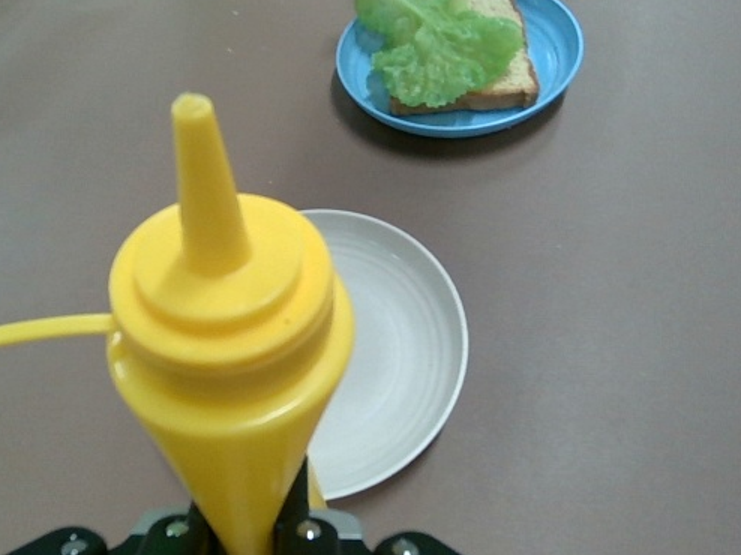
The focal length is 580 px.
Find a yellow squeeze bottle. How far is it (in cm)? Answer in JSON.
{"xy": [230, 345], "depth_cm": 8.6}
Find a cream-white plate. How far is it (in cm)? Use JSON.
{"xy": [393, 401], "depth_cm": 35.1}
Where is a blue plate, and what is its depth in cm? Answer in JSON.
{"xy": [557, 45], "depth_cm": 47.9}
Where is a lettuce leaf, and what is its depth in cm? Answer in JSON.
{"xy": [443, 50], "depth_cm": 46.1}
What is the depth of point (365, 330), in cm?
38.1
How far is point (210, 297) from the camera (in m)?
0.087
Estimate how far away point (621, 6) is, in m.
0.511
